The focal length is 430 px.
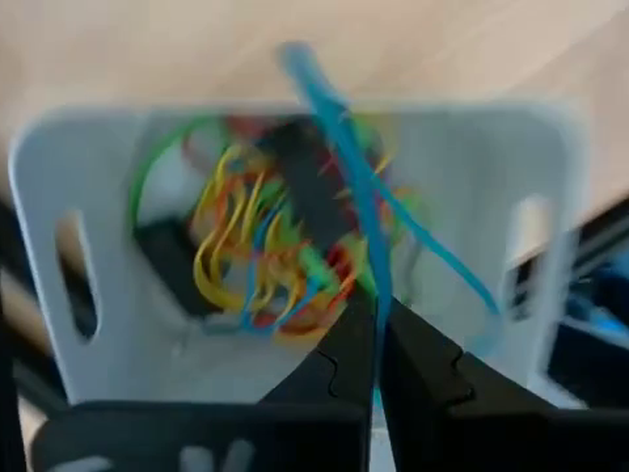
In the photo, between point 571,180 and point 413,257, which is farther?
point 413,257

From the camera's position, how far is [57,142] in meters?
0.15

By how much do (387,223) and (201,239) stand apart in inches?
3.90

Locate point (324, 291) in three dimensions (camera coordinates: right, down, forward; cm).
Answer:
(0.5, 2.7, 20.4)

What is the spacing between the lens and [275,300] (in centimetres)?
21.3

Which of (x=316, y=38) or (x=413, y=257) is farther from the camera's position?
(x=413, y=257)

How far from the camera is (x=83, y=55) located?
0.20 meters

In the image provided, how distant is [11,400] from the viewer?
16.0cm

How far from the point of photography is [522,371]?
0.597 feet

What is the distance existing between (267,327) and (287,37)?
144 mm

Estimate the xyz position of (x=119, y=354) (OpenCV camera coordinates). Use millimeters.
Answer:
(-89, 54, 194)

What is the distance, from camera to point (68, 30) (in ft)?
0.64

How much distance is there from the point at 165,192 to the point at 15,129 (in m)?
0.08

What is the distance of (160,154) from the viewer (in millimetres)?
213

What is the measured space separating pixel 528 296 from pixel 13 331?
0.30 metres

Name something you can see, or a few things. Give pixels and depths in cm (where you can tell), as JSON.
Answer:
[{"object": "bin", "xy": [54, 171], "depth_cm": 15.2}, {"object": "blue rubber band", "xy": [349, 144]}]

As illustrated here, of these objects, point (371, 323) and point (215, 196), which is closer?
point (371, 323)

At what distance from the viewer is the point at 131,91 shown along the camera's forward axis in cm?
20.5
